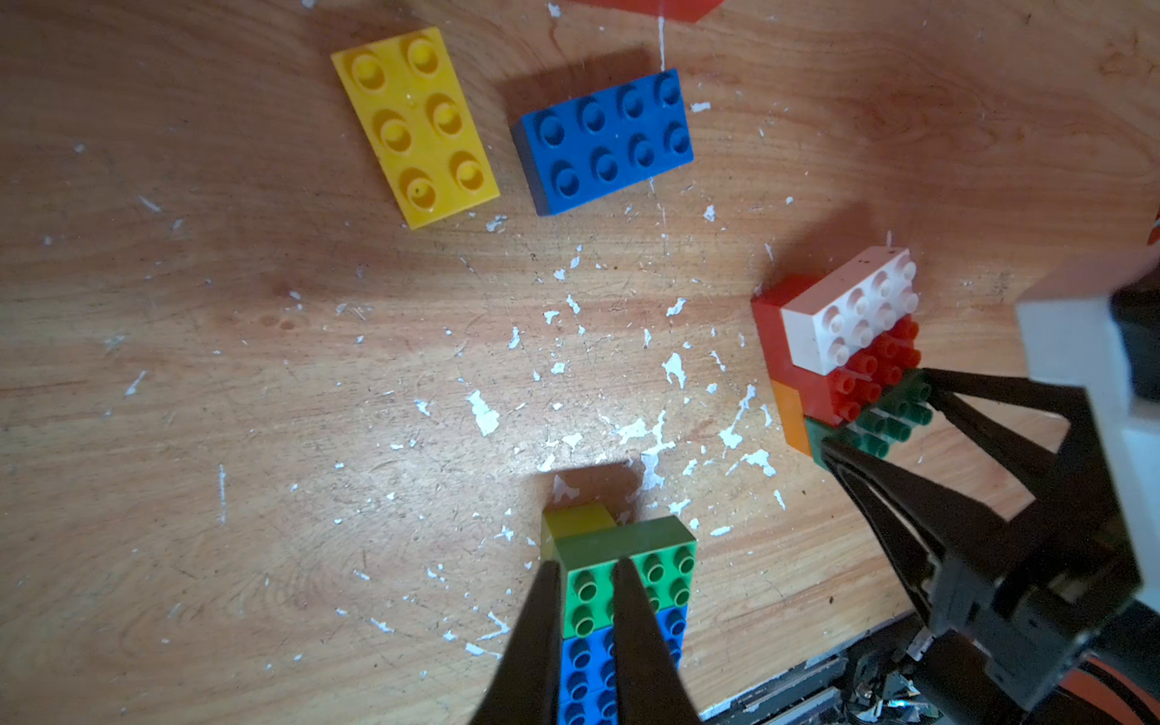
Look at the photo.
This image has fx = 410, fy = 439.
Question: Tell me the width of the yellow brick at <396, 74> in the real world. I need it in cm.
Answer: The yellow brick at <396, 74> is approximately 3.1 centimeters in width.

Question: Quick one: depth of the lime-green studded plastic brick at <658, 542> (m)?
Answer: The lime-green studded plastic brick at <658, 542> is at a depth of 0.184 meters.

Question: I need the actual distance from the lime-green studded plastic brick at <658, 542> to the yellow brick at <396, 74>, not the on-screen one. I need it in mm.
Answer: The distance from the lime-green studded plastic brick at <658, 542> to the yellow brick at <396, 74> is 191 millimeters.

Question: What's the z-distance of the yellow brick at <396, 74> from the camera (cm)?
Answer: Relative to the camera, the yellow brick at <396, 74> sits at a depth of 12.0 centimeters.

